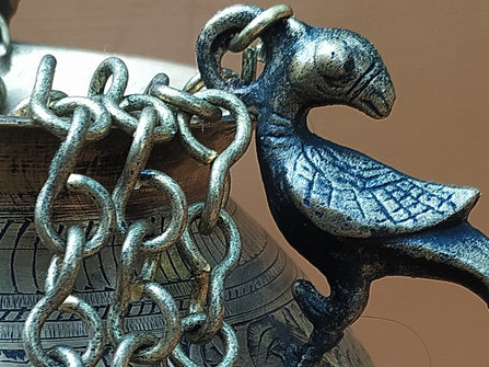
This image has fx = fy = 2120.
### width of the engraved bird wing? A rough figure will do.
1cm

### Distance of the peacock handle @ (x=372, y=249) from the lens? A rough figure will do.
29cm

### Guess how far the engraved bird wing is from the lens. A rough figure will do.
28cm

